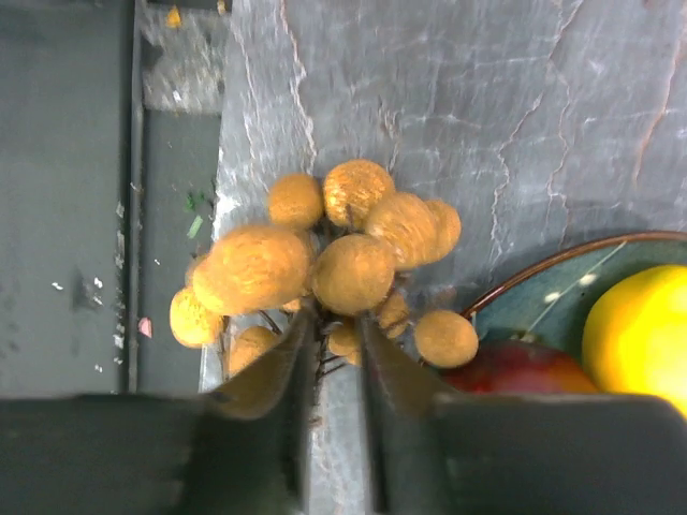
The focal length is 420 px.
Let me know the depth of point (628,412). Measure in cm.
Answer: Around 3.3cm.
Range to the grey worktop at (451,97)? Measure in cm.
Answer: 16.6cm or so.
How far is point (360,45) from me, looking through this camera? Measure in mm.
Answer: 155mm from the camera.
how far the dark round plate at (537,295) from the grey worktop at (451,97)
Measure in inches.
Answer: Roughly 3.6in in a straight line.
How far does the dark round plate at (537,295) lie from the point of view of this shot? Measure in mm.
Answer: 182mm or so.
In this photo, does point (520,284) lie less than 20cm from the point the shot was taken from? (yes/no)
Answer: Yes
